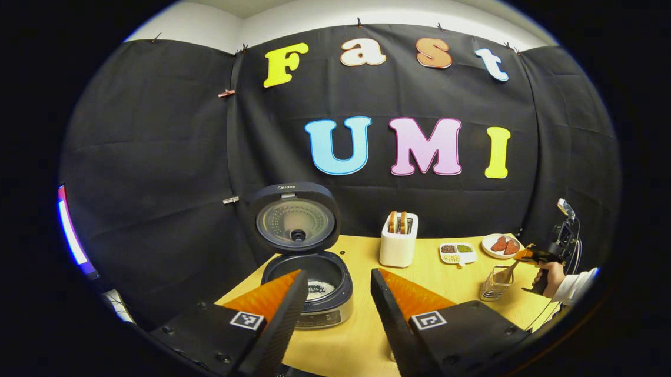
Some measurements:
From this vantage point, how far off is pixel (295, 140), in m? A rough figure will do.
It's about 0.95 meters away.
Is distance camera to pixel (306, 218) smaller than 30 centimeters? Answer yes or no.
no
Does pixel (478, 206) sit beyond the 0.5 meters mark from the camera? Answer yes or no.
yes
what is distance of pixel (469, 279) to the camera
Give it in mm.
455 millimeters, roughly.
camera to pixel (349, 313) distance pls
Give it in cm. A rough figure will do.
That's 37 centimeters.
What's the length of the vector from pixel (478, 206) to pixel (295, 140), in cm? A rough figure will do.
Just about 104 centimeters.
